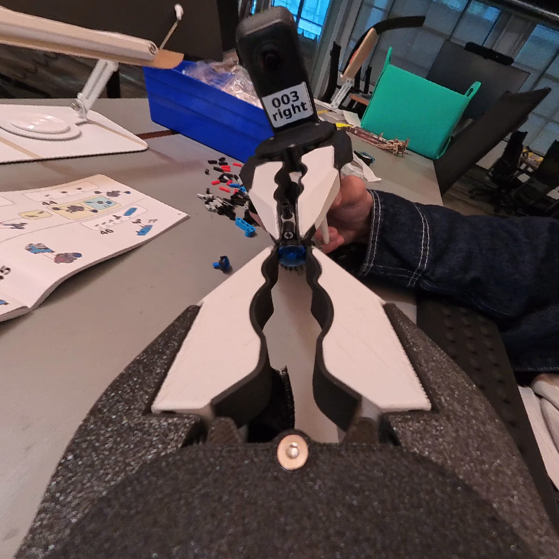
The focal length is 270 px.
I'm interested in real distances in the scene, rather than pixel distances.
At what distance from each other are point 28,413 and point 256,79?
27.0 cm

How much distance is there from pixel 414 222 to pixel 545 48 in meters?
7.423

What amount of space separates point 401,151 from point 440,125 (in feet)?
0.934

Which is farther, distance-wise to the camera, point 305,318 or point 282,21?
point 305,318

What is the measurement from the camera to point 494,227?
0.310 m

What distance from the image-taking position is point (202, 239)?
0.319 metres

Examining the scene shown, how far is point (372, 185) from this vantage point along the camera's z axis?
66.1 cm

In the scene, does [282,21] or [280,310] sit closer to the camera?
[282,21]

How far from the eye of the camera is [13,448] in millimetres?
152

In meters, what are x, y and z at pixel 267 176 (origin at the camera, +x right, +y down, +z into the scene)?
(-0.007, -0.075, 0.200)

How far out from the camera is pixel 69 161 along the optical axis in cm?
36.5

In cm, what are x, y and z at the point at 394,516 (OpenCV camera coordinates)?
(1.9, 3.8, 4.3)

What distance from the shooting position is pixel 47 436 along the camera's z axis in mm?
159

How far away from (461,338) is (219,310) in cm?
29.0

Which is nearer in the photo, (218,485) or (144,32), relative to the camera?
(218,485)

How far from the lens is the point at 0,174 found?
30.9 cm

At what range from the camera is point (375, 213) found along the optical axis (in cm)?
29.6

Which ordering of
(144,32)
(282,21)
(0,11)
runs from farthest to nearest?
(144,32) → (0,11) → (282,21)

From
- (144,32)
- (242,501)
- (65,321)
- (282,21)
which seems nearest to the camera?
(242,501)

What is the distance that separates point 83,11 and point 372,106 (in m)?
1.231

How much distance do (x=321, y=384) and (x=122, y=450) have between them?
4.6cm

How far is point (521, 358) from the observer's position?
0.316 m

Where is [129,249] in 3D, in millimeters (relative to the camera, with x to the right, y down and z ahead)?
(-142, -29, 273)
